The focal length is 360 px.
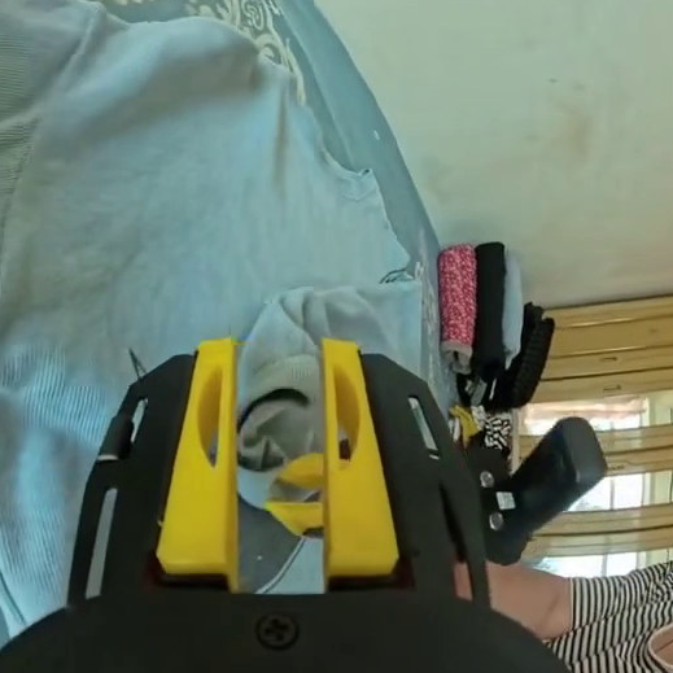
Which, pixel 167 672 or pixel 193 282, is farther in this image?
pixel 193 282

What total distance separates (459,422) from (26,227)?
1313 millimetres

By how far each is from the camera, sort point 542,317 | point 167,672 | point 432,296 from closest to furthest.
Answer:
point 167,672 → point 432,296 → point 542,317

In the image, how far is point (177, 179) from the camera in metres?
0.240

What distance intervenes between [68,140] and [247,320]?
19.4 cm

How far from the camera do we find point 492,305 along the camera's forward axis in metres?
1.239

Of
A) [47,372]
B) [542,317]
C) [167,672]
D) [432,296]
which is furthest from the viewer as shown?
[542,317]

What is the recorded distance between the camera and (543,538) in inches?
66.42

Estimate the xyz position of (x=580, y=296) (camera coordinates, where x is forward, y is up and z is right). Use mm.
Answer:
(1859, 242, 1413)

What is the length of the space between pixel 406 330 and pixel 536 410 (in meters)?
1.647

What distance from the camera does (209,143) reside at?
0.274 meters

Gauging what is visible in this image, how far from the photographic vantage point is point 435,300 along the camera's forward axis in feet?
3.931

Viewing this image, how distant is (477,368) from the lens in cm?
133.4

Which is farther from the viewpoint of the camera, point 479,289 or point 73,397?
point 479,289

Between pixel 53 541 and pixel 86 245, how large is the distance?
0.166 metres

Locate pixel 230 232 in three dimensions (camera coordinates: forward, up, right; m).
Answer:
(0.293, 0.090, -0.088)

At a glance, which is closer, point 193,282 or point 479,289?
point 193,282

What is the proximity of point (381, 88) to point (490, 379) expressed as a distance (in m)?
1.138

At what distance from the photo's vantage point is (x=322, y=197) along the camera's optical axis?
0.467 meters

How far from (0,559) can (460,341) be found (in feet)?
4.069

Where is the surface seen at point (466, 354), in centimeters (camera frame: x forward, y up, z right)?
(122.2, -5.8, 44.9)

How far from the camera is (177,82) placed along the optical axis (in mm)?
222

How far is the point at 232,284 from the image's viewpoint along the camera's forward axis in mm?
289
